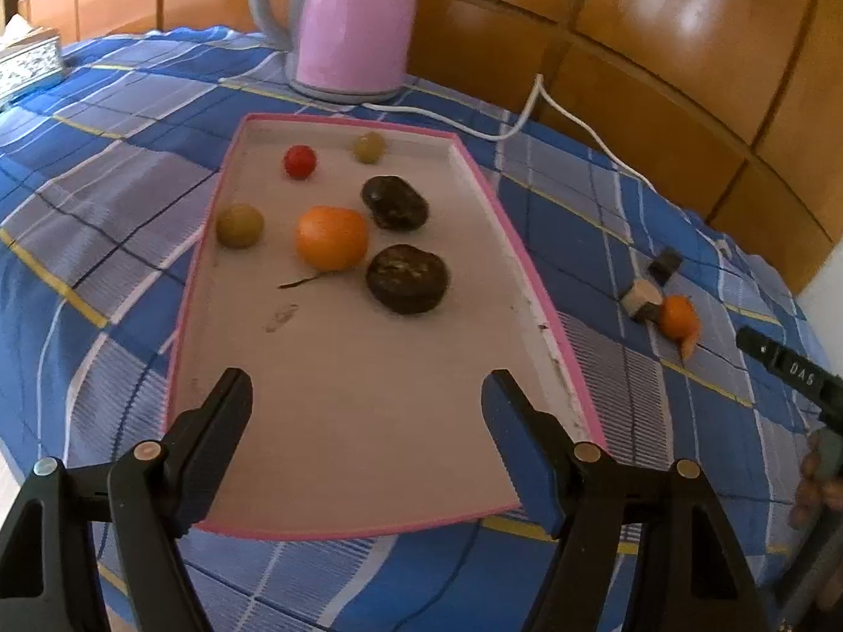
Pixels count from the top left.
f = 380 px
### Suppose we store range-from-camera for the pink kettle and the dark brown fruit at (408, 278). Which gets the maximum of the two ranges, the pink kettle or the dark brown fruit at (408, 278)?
the pink kettle

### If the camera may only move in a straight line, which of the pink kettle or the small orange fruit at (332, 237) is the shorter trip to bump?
the small orange fruit

